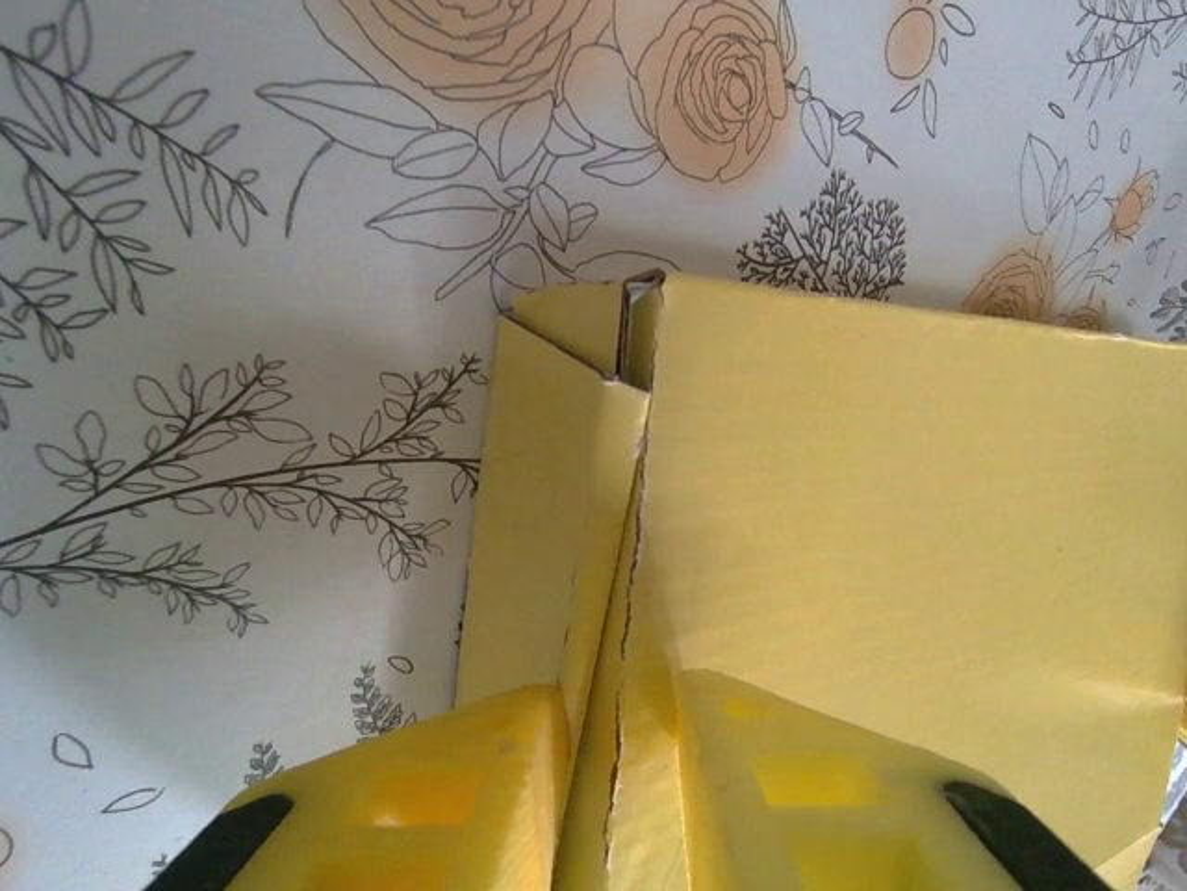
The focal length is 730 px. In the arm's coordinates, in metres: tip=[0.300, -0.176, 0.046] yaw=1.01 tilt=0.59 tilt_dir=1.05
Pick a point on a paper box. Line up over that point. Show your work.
Paper box: pixel (891, 500)
Where the gripper would land: (613, 711)
Offset right in the image: about 0.048 m
Offset up in the image: about 0.017 m
Image right, in the arm's axes = (cos(yaw), sin(yaw)) = (cos(1.01), sin(1.01)) = (0.532, 0.847)
Image up, in the arm's axes = (-sin(yaw), cos(yaw)) = (-0.847, 0.532)
Move = offset right * image right + offset up * image up = 0.048 * (0.532, 0.847) + 0.017 * (-0.847, 0.532) = (0.011, 0.050) m
Target = tip + move = (0.300, -0.176) + (0.011, 0.050) = (0.311, -0.126) m
Length of the move = sqrt(0.011^2 + 0.050^2) = 0.051 m
Lined up before the move (within 0.02 m)? 0.051 >= 0.02, so no
